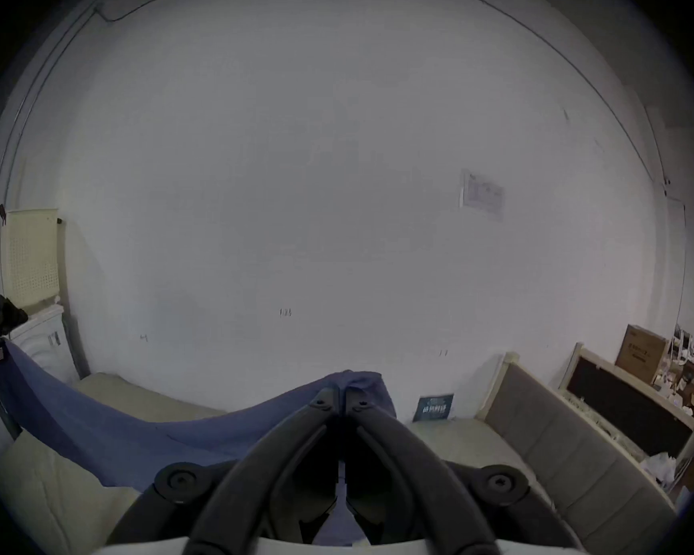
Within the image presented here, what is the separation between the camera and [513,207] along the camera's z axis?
29.58 inches

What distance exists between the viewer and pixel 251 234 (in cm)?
68.6

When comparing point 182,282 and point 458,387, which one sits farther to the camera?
point 458,387

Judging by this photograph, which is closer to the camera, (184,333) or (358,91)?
(358,91)

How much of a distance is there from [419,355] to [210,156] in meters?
1.053

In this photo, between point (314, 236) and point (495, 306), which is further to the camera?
point (495, 306)

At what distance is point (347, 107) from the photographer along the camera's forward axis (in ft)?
2.122

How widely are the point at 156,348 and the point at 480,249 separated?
136.4 centimetres

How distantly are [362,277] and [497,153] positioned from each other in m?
0.759

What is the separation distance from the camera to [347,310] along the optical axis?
29.64 inches

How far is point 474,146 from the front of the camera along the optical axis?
70.1 cm

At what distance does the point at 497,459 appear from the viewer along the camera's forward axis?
0.542 meters

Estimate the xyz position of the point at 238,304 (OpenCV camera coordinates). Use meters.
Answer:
(-0.370, 0.089, 0.715)

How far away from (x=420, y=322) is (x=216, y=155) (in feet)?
3.071

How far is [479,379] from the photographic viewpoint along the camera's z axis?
0.858 metres

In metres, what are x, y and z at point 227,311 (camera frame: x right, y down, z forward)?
(-0.415, 0.114, 0.715)

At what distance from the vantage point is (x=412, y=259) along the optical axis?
747mm

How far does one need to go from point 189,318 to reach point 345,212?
67.9 cm

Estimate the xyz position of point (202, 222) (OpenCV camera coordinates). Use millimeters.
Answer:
(-490, -193, 661)

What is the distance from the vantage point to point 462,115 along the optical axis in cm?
67.6

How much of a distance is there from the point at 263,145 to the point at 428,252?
2.171 ft
